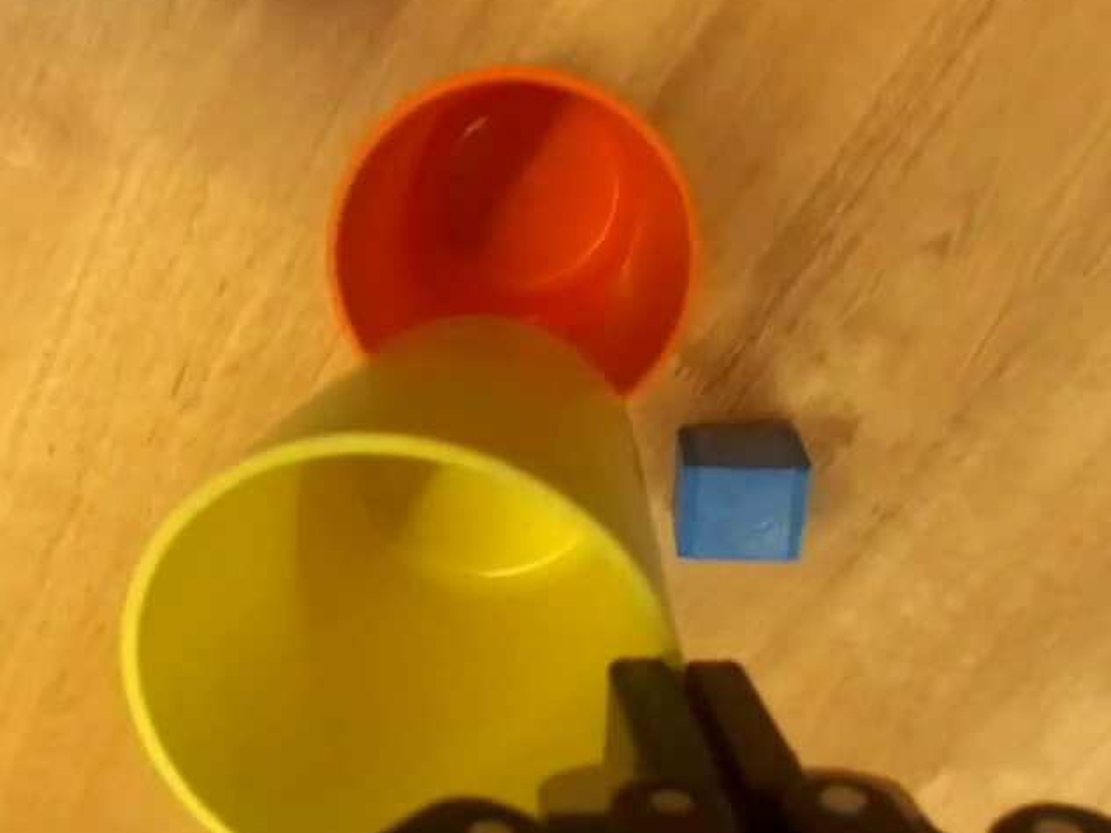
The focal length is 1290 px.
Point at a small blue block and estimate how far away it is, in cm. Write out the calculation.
Location: (744, 463)
Opposite edges: (740, 559), (744, 425)
Apparent span = sqrt((744 - 740)**2 + (559 - 425)**2) = 134 px
Real span ~ 3.7 cm
Depth = focal length * real span / apparent span = 1290 * 3.7 / 134 = 35.6 cm
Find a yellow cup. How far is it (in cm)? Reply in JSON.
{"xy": [392, 603], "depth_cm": 24.1}
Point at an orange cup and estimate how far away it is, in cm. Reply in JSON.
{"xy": [517, 208], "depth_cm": 33.8}
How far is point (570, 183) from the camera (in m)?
0.334
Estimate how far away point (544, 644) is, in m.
0.236
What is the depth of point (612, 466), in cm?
19.6
